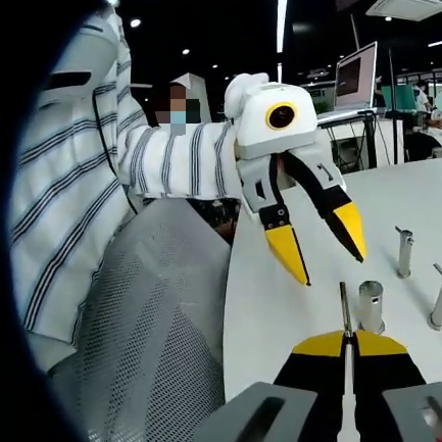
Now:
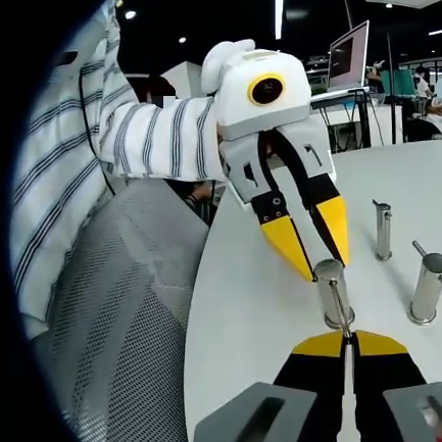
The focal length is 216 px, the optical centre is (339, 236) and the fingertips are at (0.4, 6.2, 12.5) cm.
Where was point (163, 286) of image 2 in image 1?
[191, 303]
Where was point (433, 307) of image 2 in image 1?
out of view
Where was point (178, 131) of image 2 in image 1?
[196, 153]
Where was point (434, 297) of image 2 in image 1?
out of view
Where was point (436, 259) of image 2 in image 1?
out of view
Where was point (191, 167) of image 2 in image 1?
[210, 187]
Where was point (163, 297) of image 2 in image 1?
[192, 314]
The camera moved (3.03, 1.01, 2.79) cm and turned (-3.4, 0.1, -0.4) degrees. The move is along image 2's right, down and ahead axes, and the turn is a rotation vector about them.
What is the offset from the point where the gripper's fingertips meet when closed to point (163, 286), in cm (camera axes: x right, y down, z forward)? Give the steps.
Same point in image 1: (191, 303)
Lens distortion: too large to triangulate
Estimated depth ≈ 21.1 cm
Right of the camera ≈ -23.3 cm
Down from the camera ≈ 6.7 cm
Offset = (right, down, depth) - fingertips = (-23.3, 6.7, 21.1) - (0.4, 6.2, 12.5) = (-23.7, 0.5, 8.6) cm
Between the fingers? no
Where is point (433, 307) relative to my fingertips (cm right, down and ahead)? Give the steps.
Same point in image 1: out of view, so can't triangulate
Estimated depth ≈ 15.0 cm
Right of the camera ≈ 7.3 cm
Down from the camera ≈ 5.6 cm
Offset = (right, down, depth) - fingertips = (7.3, 5.6, 15.0) - (0.4, 6.2, 12.5) = (6.9, -0.6, 2.5) cm
Between the fingers? no
